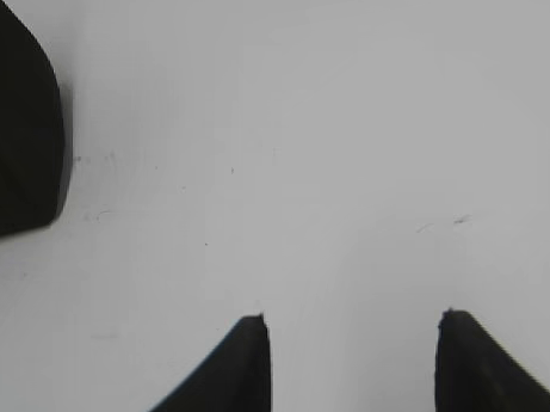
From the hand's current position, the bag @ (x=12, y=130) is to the left.
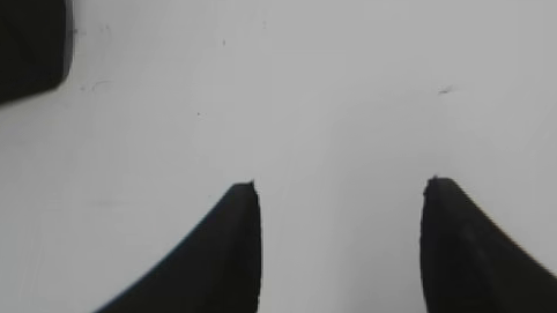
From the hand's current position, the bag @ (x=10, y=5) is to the left.
